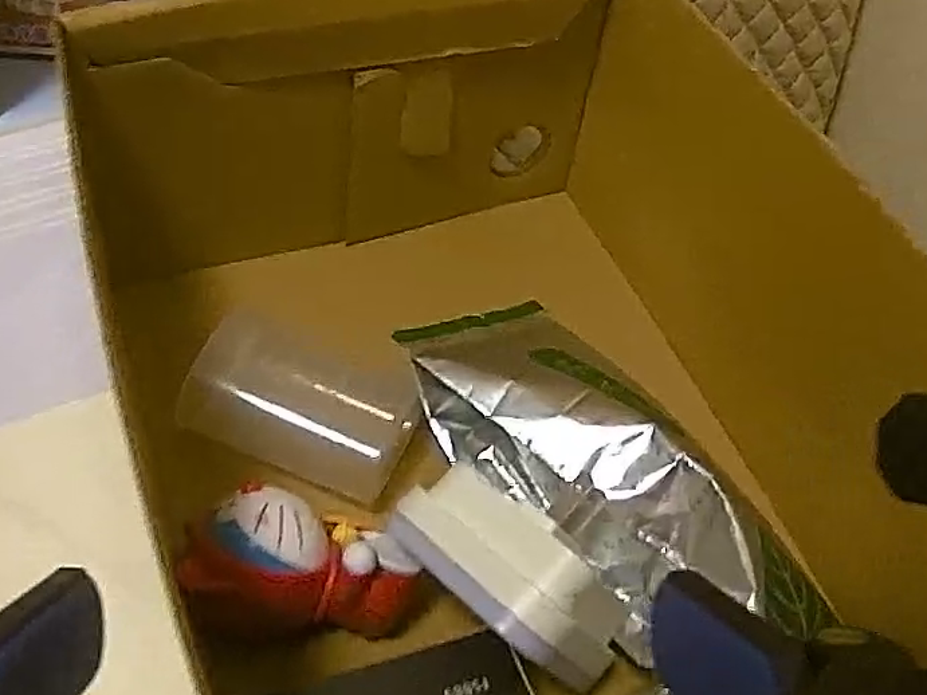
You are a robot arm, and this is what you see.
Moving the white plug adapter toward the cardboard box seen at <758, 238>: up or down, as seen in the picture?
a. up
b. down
a
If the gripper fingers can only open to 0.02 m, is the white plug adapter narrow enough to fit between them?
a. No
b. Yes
a
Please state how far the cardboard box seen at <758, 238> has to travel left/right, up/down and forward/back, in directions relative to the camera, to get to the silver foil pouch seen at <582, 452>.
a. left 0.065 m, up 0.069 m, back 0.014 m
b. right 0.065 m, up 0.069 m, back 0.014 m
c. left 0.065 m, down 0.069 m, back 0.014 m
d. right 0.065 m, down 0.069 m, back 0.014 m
c
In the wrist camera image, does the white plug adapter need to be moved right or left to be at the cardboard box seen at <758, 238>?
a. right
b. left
a
